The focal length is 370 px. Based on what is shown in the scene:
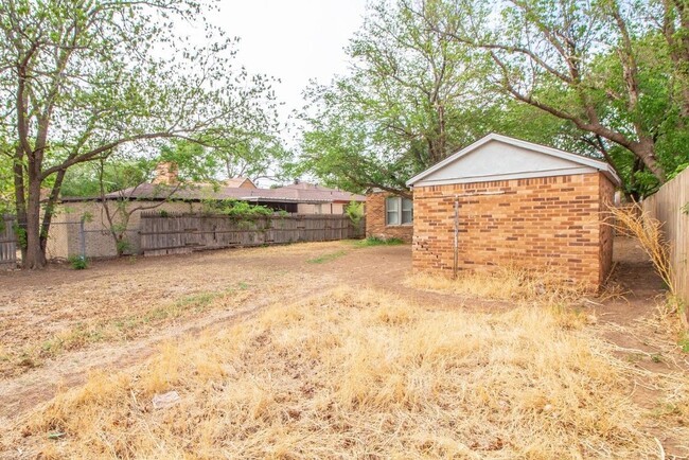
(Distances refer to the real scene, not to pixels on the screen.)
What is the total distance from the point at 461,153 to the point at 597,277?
3.25 meters

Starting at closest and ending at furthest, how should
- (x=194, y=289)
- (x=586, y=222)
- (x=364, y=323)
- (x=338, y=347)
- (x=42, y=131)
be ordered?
(x=338, y=347)
(x=364, y=323)
(x=586, y=222)
(x=194, y=289)
(x=42, y=131)

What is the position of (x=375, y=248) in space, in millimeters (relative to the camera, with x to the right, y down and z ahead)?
(1366, 810, 16156)

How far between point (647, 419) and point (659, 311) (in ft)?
10.8

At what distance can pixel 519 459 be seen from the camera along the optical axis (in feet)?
7.14

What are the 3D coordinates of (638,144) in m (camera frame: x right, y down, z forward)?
(8.68, -2.52, 10.91)

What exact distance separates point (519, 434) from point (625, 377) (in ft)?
4.84

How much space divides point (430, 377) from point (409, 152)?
11388mm

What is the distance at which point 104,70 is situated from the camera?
9195mm

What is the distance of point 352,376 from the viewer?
122 inches

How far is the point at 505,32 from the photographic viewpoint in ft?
33.4

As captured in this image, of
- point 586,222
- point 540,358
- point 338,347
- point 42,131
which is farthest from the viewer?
point 42,131

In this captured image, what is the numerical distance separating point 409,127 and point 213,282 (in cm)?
769

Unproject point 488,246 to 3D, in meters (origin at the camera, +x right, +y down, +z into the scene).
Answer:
(2.83, 0.32, 7.29)

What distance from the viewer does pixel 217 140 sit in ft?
38.5

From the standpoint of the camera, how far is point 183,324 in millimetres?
5121

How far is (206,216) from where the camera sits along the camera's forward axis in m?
15.7

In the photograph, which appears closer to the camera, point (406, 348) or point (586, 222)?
point (406, 348)

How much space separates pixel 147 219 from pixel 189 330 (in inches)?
413

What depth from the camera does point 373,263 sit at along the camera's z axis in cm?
1143

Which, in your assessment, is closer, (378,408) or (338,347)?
(378,408)

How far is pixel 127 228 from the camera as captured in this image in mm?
14172

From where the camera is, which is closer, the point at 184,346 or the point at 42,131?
the point at 184,346
